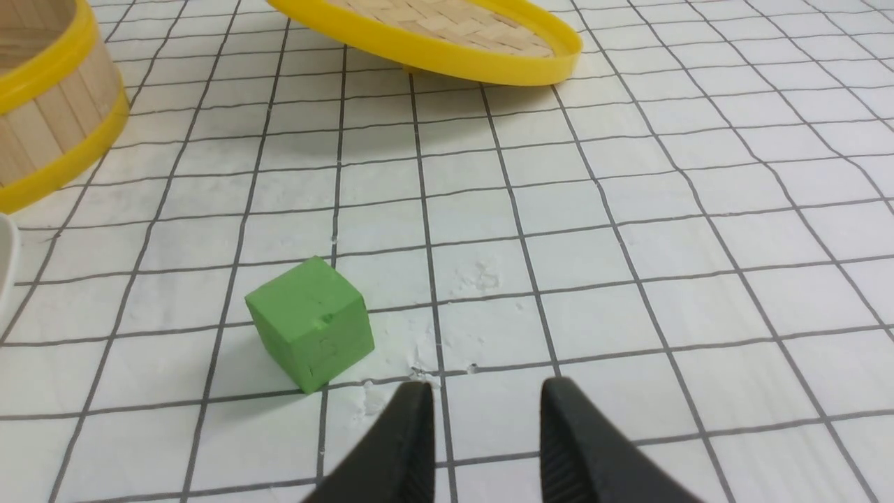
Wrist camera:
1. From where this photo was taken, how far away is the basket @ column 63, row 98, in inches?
14.0 in.
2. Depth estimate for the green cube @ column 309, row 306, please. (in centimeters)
24.4 cm.
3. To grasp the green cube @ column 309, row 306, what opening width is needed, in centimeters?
4.4 cm.
